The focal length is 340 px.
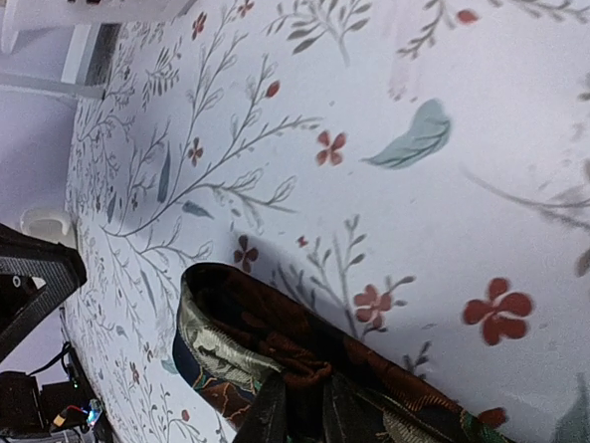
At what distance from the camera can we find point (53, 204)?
1.581 feet

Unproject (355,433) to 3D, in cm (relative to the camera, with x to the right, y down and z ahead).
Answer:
(1.3, 4.5, 6.2)

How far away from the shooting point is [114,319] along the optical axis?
0.841 feet

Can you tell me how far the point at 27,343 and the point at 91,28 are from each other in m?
0.560

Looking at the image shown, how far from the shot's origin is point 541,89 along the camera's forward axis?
6.1 cm

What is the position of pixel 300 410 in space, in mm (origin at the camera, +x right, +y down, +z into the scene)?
(1, 45, 72)

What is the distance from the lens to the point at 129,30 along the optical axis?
0.269 metres

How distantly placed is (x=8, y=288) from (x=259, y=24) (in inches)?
6.99

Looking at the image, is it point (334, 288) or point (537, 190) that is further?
point (334, 288)

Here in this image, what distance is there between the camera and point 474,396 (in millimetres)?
71

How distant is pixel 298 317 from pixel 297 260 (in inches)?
0.74

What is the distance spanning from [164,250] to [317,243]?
111mm

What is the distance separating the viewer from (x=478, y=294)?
7.3 centimetres

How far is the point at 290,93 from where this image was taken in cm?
11.7

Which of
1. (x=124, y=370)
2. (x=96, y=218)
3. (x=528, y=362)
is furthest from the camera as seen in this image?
(x=96, y=218)

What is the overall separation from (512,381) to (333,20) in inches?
4.80

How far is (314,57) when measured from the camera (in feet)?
0.358

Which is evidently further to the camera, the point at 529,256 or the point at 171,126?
the point at 171,126

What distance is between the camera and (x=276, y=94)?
0.122 metres

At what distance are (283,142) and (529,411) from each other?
113 millimetres

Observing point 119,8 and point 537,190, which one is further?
point 119,8

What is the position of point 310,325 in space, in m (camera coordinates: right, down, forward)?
(0.005, 0.033, 0.104)

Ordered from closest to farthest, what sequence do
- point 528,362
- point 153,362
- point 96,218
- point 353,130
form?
point 528,362 < point 353,130 < point 153,362 < point 96,218
